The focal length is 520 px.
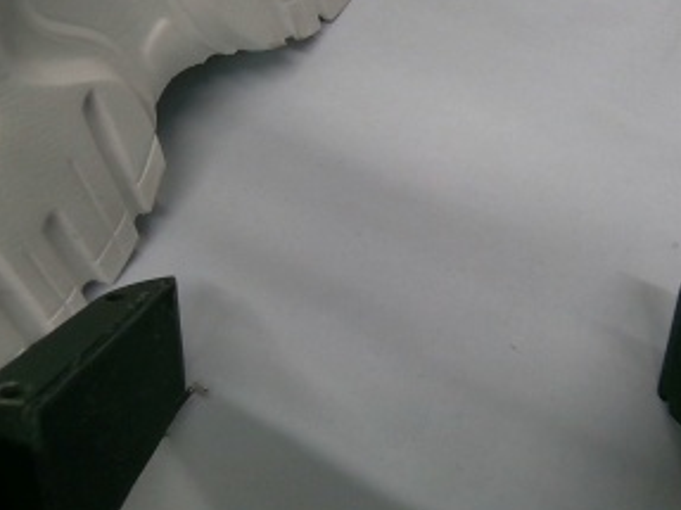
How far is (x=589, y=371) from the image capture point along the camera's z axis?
0.109m

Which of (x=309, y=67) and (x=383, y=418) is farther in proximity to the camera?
(x=309, y=67)

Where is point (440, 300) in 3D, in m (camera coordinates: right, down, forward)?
(0.023, 0.010, 0.119)

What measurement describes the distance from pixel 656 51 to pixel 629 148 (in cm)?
3.4

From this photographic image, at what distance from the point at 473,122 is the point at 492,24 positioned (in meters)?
0.034

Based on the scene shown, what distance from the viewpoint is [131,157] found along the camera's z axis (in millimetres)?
122

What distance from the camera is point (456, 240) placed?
123mm

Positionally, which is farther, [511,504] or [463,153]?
[463,153]

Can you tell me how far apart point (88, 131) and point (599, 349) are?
0.396 feet

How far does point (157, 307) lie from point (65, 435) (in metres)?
0.025

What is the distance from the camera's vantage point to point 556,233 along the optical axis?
0.120 m

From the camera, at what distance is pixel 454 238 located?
0.404 feet

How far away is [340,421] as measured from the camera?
112 millimetres

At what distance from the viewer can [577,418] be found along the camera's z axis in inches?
4.15

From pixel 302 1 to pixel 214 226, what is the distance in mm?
66

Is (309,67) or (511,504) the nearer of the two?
(511,504)

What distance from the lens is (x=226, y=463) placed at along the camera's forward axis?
4.41 inches

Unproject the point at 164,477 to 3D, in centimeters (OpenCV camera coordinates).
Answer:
(-3.3, 4.2, 9.8)

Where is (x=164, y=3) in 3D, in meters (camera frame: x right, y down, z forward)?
(-0.040, -0.057, 0.120)

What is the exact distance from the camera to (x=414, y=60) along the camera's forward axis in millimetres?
143
